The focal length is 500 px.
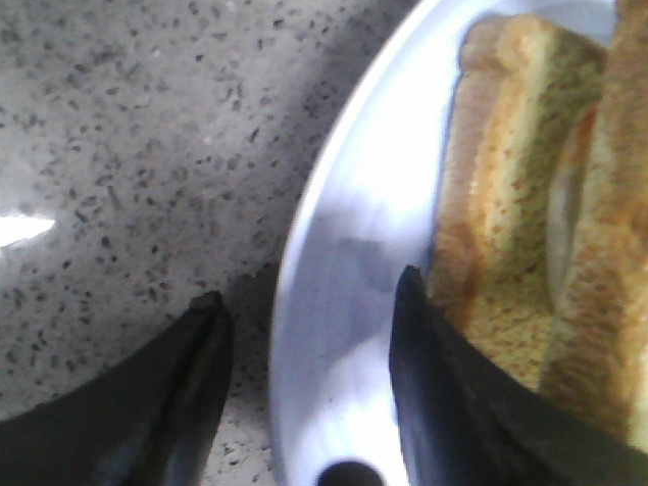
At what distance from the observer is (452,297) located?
0.132 meters

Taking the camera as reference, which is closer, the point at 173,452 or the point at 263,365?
the point at 173,452

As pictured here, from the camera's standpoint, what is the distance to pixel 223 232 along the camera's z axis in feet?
0.416

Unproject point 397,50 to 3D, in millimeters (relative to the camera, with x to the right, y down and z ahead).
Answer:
(15, -39, 100)

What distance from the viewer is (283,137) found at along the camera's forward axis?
0.127 m

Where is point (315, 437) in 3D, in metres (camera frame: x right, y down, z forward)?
(-0.002, 0.049, 0.130)

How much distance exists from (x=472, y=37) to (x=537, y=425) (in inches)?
3.69

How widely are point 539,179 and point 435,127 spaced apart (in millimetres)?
29

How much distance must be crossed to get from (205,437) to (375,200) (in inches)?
2.70

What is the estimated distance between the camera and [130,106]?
0.371 feet

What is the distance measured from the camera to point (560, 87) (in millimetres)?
123

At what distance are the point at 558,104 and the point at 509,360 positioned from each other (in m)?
0.067

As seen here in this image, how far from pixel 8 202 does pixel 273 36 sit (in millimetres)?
71

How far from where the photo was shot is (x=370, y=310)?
0.459 ft

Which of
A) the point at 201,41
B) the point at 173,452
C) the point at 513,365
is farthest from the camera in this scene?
the point at 513,365

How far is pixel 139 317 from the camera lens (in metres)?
0.123

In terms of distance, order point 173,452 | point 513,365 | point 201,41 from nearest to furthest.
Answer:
point 173,452, point 201,41, point 513,365

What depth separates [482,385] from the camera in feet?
0.271

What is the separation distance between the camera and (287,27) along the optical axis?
12.2 centimetres

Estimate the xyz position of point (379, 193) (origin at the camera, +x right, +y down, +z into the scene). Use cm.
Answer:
(1.5, -1.3, 13.1)

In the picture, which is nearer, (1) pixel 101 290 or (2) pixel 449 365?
(2) pixel 449 365

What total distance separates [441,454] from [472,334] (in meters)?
0.047

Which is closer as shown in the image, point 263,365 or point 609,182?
point 609,182
